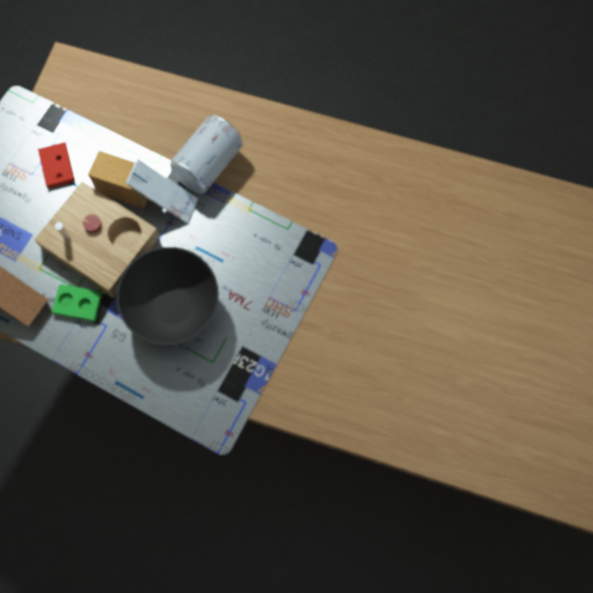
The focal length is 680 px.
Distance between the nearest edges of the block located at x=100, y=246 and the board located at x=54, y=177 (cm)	2.6
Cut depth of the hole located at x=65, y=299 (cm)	0.7
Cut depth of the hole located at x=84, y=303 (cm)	0.9
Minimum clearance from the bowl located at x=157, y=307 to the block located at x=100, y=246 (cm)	1.5
